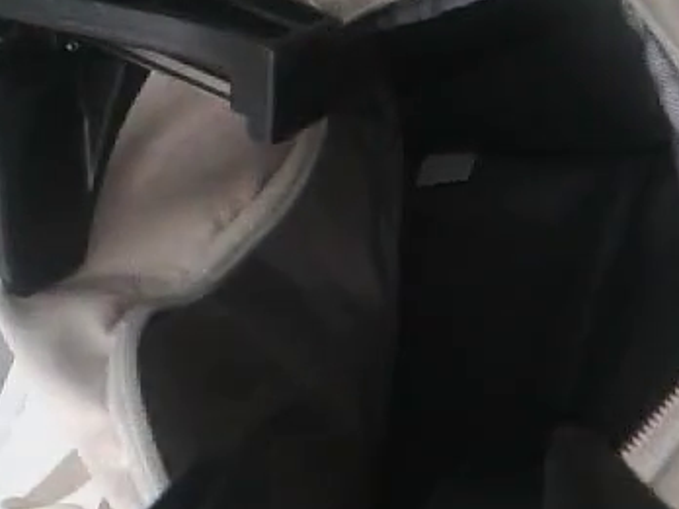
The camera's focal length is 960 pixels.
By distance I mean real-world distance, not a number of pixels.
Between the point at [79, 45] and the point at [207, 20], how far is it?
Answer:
Approx. 5.2 cm.
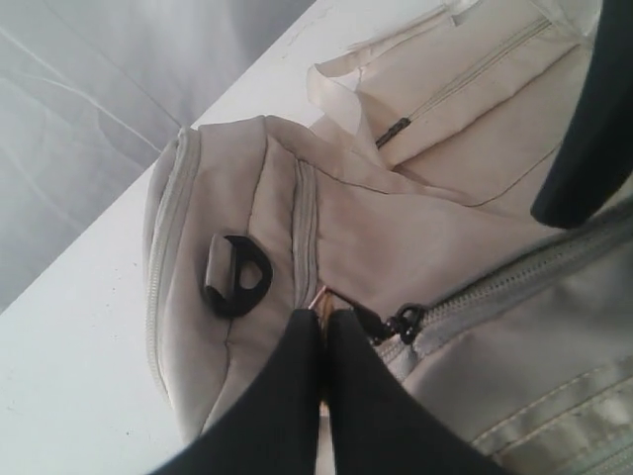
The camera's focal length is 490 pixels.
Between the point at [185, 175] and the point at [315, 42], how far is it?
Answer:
Approx. 42.5 cm.
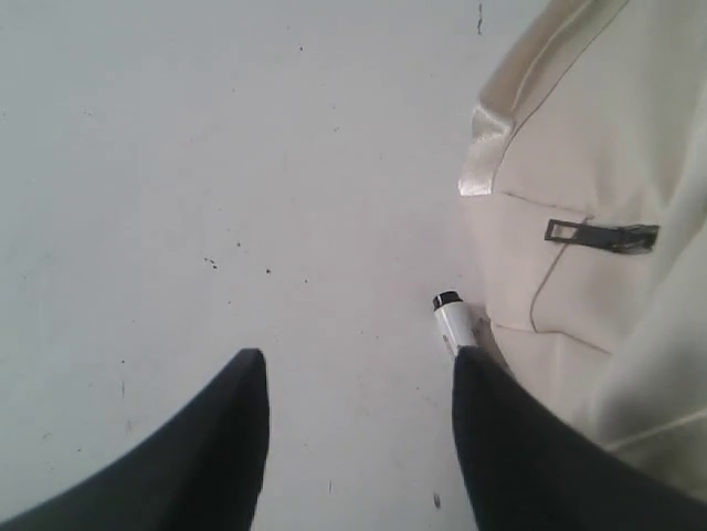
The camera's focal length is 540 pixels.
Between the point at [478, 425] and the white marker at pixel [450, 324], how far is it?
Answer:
Approx. 13.6 cm.
